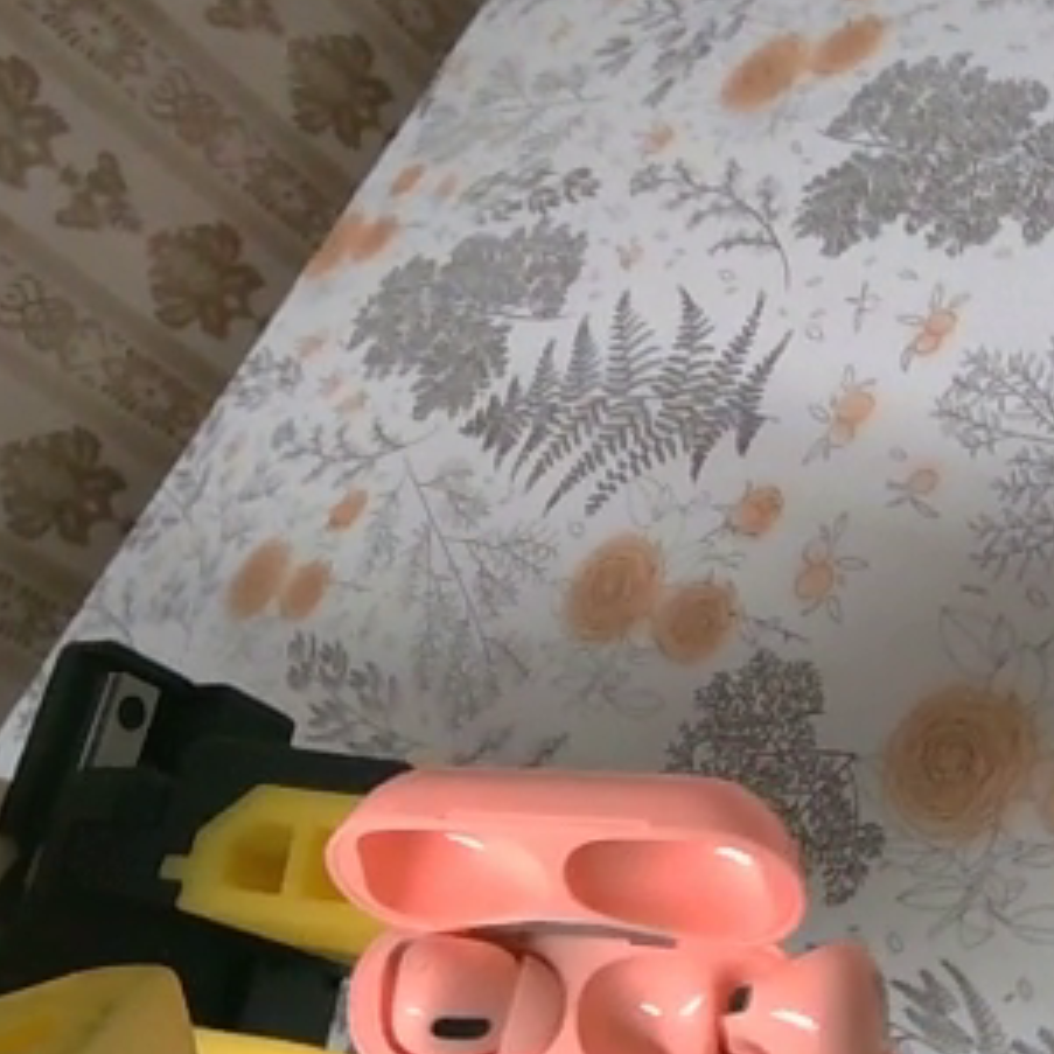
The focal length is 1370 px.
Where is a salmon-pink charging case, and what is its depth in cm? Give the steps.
Position in the image: (642, 898)
Opposite edges: (386, 925), (781, 949)
Size in pixels = sqrt((781 - 386)^2 + (949 - 925)^2) = 396 px
Real size: about 5.1 cm
Depth = focal length * real size / size in pixels = 1370 * 5.1 / 396 = 17.6 cm
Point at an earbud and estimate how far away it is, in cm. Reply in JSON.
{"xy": [807, 1020], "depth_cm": 15.2}
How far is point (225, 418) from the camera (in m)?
0.707
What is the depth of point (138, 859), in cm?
20.0
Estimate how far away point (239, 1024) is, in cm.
21.9
